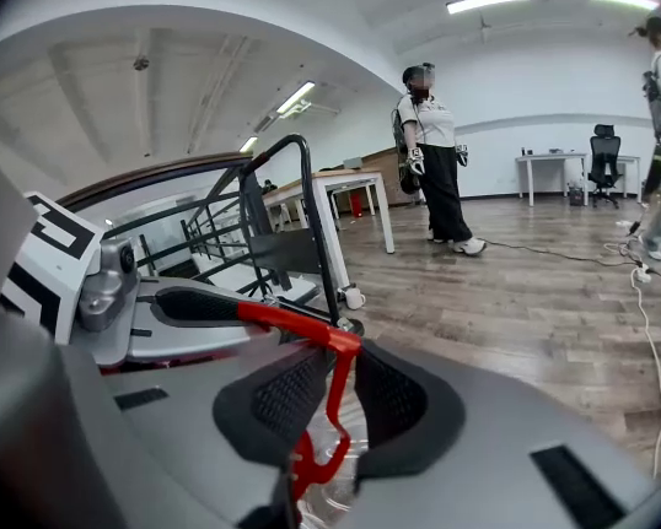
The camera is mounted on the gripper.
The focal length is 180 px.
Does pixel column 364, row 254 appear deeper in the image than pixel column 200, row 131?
No.

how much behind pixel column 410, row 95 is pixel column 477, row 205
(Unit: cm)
Roughly 147 cm.

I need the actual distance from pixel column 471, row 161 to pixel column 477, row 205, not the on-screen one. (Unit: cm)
Roughly 101 cm.

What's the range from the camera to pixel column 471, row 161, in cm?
Roughly 266 cm.

